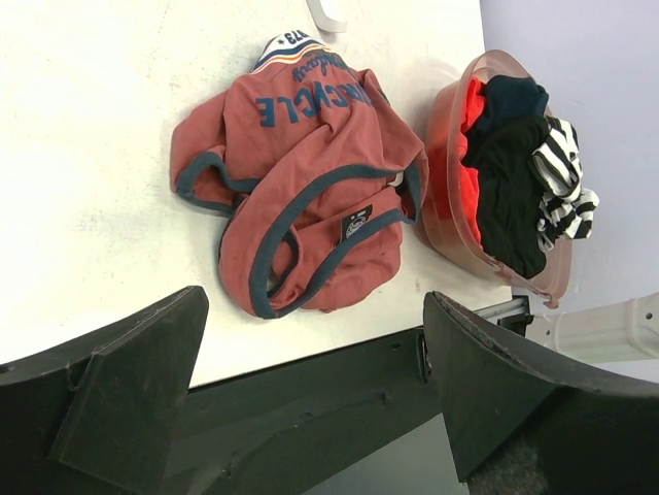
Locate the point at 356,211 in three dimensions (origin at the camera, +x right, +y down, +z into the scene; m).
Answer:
(0.027, -0.037, 0.378)

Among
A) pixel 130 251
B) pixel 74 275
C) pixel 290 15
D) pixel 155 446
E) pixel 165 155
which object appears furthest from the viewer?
pixel 290 15

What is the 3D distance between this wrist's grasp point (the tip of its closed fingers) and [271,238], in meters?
0.216

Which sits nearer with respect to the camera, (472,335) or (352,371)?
(472,335)

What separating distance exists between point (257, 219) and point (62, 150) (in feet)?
0.505

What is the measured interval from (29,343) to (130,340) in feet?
0.781

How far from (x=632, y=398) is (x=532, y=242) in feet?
2.254

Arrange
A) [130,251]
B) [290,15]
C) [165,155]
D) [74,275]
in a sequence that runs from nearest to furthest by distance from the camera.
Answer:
[74,275] → [130,251] → [165,155] → [290,15]

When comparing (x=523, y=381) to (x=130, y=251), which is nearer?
(x=523, y=381)

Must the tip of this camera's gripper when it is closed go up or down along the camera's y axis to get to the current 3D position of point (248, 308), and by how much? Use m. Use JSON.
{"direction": "down", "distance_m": 0.033}

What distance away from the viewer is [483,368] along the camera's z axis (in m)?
0.091

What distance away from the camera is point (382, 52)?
22.94 inches

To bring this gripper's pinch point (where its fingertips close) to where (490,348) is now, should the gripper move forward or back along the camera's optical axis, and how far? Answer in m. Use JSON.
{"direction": "back", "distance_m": 0.060}

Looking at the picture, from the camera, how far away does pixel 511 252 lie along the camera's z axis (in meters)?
0.600

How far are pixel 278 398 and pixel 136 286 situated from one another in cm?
17.9

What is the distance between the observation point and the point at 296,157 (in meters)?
0.351

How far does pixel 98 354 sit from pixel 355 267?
36.4cm

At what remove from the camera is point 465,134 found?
0.591 metres

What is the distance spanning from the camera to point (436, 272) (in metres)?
0.627

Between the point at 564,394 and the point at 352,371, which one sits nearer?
the point at 564,394

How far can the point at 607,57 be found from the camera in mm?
738

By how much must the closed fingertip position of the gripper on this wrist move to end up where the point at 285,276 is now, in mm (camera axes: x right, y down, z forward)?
(-34, 6, 231)

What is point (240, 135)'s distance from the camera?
14.16 inches

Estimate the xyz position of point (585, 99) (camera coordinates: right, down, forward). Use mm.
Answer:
(492, -290, 763)

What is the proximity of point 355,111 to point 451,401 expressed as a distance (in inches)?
12.51

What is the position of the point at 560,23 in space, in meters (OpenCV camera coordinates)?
(0.461, -0.451, 0.790)

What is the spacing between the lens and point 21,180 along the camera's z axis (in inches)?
10.81
